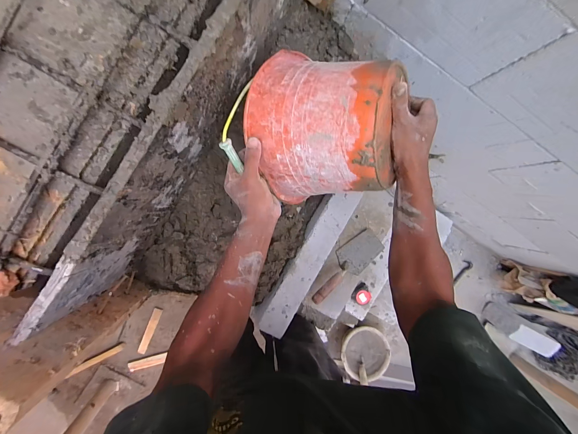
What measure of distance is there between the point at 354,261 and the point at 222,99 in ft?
2.13

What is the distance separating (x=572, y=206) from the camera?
0.86 meters

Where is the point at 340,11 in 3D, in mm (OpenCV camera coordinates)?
(118, -471, 595)

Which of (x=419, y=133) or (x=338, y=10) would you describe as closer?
(x=419, y=133)

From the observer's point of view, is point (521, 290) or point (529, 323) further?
point (529, 323)

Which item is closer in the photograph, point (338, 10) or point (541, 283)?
point (338, 10)

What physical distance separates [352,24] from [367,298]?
3.216ft

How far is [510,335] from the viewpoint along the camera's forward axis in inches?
58.05

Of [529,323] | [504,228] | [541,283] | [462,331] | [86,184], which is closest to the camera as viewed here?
[462,331]

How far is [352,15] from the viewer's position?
1.918ft

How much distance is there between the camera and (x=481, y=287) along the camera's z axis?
1.57m

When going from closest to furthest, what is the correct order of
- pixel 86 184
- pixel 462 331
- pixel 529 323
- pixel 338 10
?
pixel 462 331, pixel 86 184, pixel 338 10, pixel 529 323

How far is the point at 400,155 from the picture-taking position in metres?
0.42

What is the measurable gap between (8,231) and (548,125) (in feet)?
3.37

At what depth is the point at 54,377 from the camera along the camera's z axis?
0.28 metres

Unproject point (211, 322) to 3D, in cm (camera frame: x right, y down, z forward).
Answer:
(-11.2, 15.2, 37.5)

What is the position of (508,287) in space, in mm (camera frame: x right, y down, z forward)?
(1233, 395, 1456)

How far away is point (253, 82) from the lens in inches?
16.24

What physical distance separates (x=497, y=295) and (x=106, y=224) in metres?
1.92

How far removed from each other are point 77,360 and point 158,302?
3.962 feet

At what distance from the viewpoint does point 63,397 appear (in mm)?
1405

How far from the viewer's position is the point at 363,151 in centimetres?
35.7

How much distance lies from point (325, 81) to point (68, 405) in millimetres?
2038
